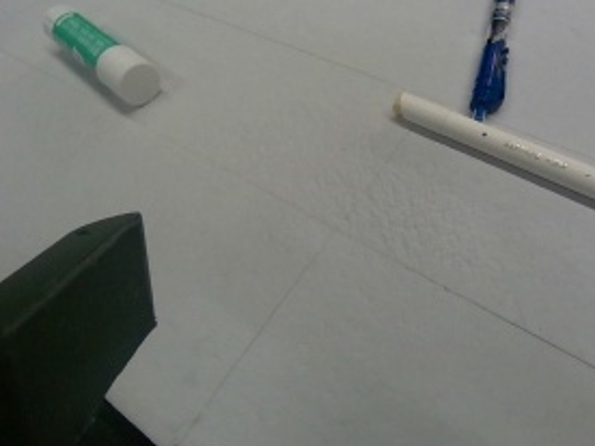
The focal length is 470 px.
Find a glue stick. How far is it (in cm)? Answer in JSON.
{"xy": [128, 74], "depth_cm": 25.3}
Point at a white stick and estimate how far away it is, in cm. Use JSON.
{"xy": [565, 171], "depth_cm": 21.0}
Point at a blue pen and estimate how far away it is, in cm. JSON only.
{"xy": [488, 89], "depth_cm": 24.0}
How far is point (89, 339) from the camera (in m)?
0.07
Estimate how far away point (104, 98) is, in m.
0.28
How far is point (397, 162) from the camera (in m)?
0.23
